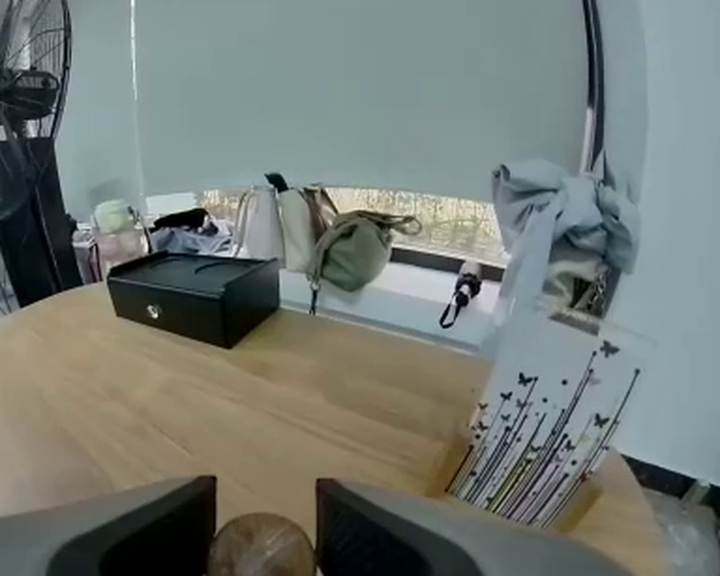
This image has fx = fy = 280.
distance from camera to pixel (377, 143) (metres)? It's roughly 0.893 metres from the lens.
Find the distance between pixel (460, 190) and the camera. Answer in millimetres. Its depth is about 888 millimetres.
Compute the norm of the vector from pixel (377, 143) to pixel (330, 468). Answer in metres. Best guess: 0.918 metres.
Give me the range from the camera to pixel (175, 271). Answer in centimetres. 36.9 centimetres, roughly.
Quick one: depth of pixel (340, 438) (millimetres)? About 214 millimetres.
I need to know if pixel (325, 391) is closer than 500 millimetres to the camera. Yes
